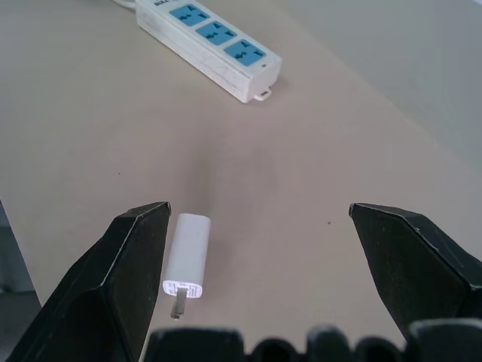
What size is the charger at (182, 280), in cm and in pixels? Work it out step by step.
Physical size ≈ 6.2 cm
Opposite edges: (178, 317), (191, 214)
Size in pixels = √((191 − 178)² + (317 − 214)²) = 104 px
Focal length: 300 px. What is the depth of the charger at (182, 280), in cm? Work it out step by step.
Distance = focal length × physical size ÷ size in pixels = 300 × 6.2 ÷ 104 = 17.9 cm
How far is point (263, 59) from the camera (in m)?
0.31
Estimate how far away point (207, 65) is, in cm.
30.9
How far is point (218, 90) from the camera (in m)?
0.31
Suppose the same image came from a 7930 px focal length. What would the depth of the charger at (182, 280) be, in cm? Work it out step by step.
Distance = focal length × physical size ÷ size in pixels = 7930 × 6.2 ÷ 104 = 472.8 cm
